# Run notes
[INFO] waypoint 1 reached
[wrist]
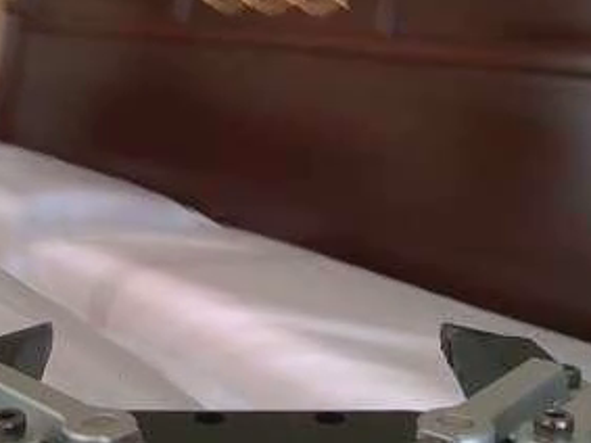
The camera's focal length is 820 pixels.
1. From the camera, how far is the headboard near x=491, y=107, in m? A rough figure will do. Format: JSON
{"answer_m": 1.0}
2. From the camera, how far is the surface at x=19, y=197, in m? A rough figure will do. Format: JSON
{"answer_m": 1.2}
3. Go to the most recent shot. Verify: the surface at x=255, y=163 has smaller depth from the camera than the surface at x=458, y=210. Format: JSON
{"answer": false}
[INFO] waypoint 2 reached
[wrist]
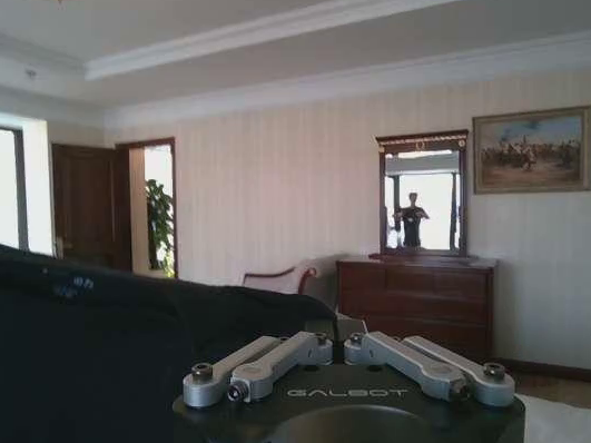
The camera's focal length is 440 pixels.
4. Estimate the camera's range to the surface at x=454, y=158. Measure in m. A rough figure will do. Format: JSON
{"answer_m": 3.3}
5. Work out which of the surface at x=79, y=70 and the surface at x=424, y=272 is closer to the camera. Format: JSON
{"answer": "surface at x=424, y=272"}
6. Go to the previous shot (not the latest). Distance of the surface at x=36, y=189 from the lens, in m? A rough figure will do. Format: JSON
{"answer_m": 1.2}
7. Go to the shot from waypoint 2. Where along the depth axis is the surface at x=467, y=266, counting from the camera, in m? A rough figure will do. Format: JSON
{"answer_m": 2.9}
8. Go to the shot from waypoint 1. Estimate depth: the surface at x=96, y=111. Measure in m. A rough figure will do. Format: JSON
{"answer_m": 1.7}
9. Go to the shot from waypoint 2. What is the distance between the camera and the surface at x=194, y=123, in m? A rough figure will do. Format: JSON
{"answer_m": 4.6}
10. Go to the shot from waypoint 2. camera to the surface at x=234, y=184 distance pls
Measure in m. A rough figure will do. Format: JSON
{"answer_m": 4.4}
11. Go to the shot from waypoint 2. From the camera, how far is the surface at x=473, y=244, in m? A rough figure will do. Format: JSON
{"answer_m": 3.3}
